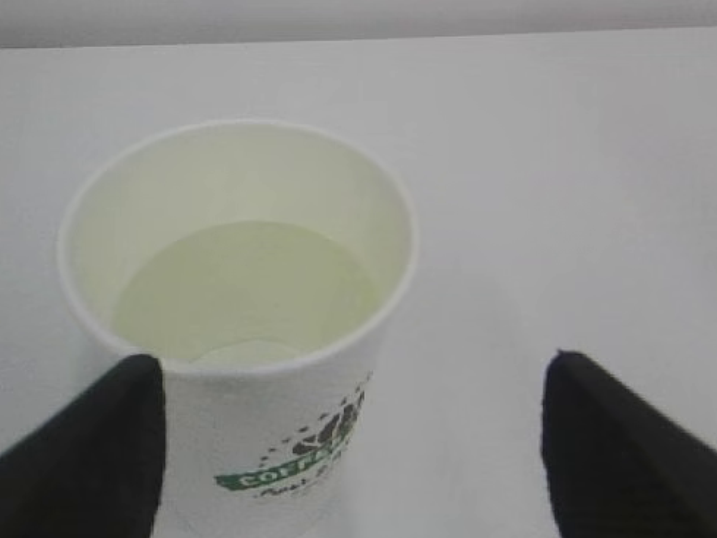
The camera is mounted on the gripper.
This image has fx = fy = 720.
Query: Estimate how far the surface at [388, 285] lies from the surface at [135, 506] in the physical scene.
Result: approximately 9.5 cm
Query: Tell me the distance from the viewpoint to the surface at [606, 123].
Result: approximately 41.7 cm
Query: how far is it the surface at [606, 123] to the surface at [0, 528]
Result: approximately 40.4 cm
